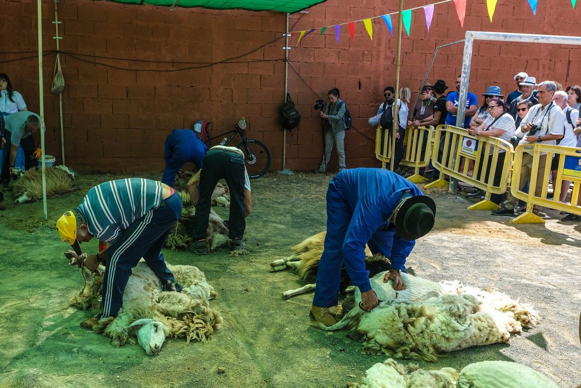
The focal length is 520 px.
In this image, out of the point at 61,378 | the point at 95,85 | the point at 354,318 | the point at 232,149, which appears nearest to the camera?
the point at 61,378

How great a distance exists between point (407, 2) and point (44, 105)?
7.20 m

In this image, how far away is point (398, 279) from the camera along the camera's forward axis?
11.9ft

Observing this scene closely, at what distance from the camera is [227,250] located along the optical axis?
5.50m

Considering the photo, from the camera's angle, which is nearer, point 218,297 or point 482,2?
point 218,297

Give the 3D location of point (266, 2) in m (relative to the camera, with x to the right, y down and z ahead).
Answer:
(-0.41, -3.20, 8.72)

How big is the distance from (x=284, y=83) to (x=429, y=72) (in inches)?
119

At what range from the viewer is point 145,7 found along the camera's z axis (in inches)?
370

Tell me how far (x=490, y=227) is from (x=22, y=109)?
7.61 m

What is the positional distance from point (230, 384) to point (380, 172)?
1631 mm

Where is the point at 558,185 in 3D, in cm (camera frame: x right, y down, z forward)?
(344, -11, 670)

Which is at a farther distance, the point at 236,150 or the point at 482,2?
the point at 482,2

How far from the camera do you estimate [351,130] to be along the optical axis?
1080 centimetres

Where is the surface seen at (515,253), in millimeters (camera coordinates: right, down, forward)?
(2401, 629, 5566)

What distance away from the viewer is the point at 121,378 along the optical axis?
3.01m

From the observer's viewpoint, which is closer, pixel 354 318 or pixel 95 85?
pixel 354 318

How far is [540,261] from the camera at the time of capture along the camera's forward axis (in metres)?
5.30

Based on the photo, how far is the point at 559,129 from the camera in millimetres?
6832

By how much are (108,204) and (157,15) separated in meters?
6.98

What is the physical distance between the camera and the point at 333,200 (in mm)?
3682

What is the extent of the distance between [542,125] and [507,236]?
176cm

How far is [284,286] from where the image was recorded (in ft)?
14.8

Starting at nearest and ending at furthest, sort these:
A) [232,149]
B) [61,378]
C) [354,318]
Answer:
[61,378] → [354,318] → [232,149]
